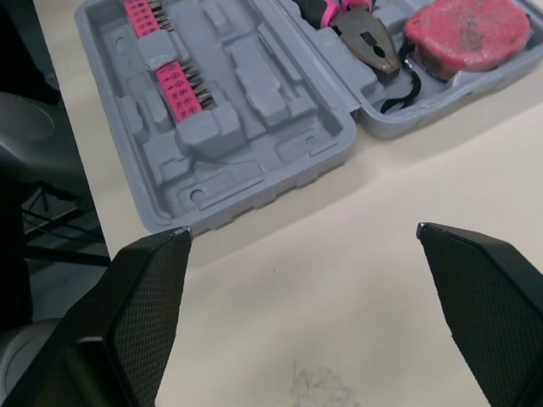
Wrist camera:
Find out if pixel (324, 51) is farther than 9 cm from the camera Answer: yep
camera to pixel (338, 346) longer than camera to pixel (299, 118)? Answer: nope
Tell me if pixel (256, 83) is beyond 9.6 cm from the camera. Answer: yep
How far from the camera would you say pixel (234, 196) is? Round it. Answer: About 17 cm from the camera.
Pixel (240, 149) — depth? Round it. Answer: It's 19 cm away.
